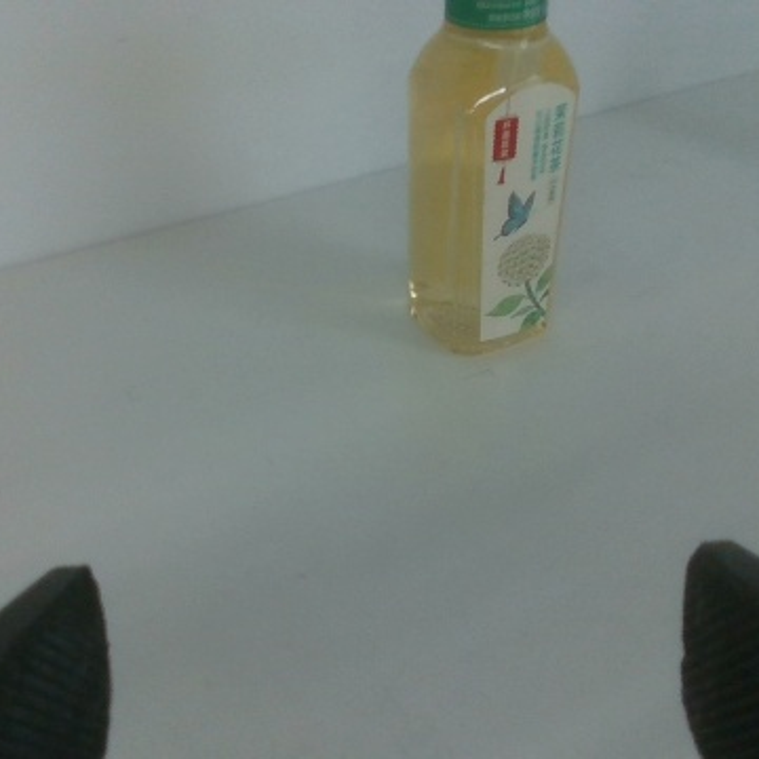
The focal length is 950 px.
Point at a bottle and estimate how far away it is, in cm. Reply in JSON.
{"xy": [494, 76], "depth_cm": 37.0}
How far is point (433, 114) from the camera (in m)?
0.39
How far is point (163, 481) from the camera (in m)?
0.39
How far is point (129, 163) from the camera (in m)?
0.55
